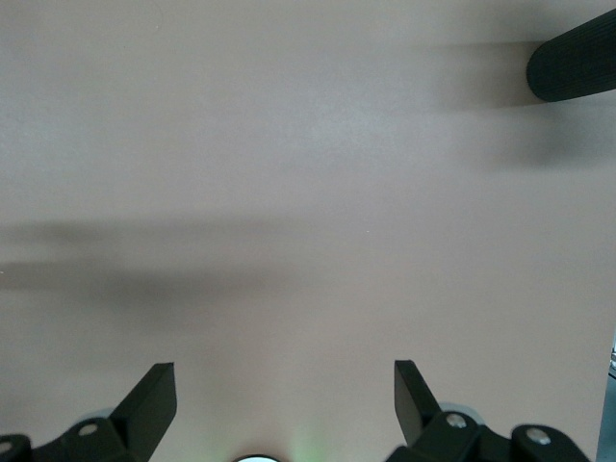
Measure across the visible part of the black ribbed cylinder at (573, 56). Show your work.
True size ≈ 8.9 cm
Endpoints: (568, 32), (583, 96)
Size in the image = √((583 − 568)² + (96 − 32)²) = 66 px
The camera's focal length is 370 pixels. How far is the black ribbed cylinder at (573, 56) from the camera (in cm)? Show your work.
Distance = focal length × true size / size in the image = 370 × 8.9 / 66 = 49.9 cm
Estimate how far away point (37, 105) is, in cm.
57.3
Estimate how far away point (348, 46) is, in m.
0.577
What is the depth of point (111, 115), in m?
0.581
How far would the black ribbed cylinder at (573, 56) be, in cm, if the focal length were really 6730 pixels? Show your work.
Distance = focal length × true size / size in the image = 6730 × 8.9 / 66 = 907.5 cm
